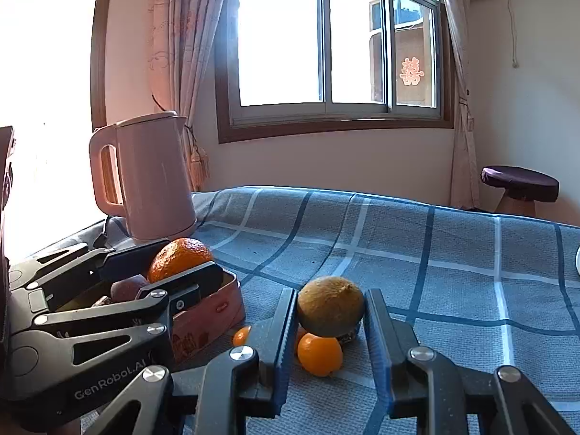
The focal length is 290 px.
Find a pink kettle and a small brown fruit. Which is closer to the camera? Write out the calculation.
Pink kettle: pixel (156, 208), depth ≈ 44.8 cm
Small brown fruit: pixel (331, 305), depth ≈ 10.7 cm
Compare the depths: 10.7 < 44.8
Closer: small brown fruit
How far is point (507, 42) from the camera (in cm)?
177.1
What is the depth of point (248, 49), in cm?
120.2
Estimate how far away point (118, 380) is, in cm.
7.3
